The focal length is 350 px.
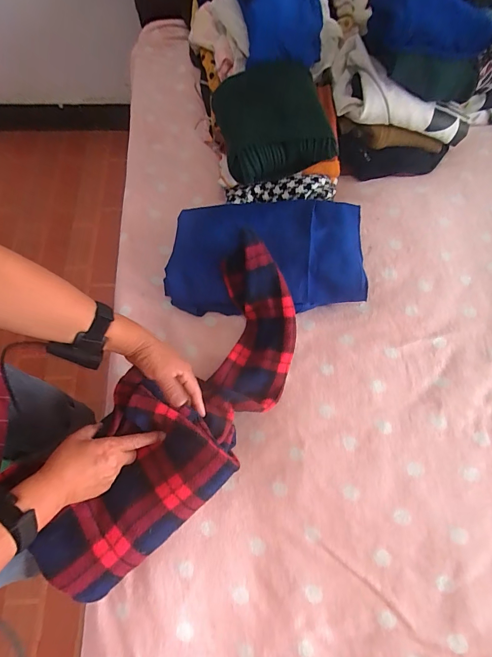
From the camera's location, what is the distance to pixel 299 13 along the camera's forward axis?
0.669m

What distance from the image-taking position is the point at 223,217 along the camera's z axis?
0.657 meters

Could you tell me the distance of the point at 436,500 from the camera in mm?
484

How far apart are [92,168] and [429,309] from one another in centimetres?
144.3

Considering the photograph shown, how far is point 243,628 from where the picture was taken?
0.469 m

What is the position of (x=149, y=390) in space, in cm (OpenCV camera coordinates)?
(-13.7, 8.9, 49.7)

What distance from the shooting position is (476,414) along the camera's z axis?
539 mm

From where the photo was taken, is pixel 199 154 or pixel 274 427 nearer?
pixel 274 427

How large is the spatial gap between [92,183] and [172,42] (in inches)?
25.02

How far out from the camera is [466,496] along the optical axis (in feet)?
1.586

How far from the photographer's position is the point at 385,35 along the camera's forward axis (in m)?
0.625

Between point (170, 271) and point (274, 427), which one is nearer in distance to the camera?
point (274, 427)

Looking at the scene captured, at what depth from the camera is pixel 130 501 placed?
46.5cm

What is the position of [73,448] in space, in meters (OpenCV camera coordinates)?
(-0.224, 0.158, 0.456)

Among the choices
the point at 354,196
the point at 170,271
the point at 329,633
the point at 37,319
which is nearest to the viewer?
the point at 37,319

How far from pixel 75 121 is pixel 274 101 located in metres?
1.280

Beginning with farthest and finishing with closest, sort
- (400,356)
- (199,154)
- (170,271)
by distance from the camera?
(199,154), (170,271), (400,356)

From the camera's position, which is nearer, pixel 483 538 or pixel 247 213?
pixel 483 538

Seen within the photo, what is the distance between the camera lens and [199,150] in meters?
0.818

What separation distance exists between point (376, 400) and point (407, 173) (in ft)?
1.646

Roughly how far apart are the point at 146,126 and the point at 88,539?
90.4cm

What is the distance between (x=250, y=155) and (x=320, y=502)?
0.580m

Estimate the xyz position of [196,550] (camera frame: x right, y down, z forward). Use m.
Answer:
(-0.073, 0.335, 0.509)
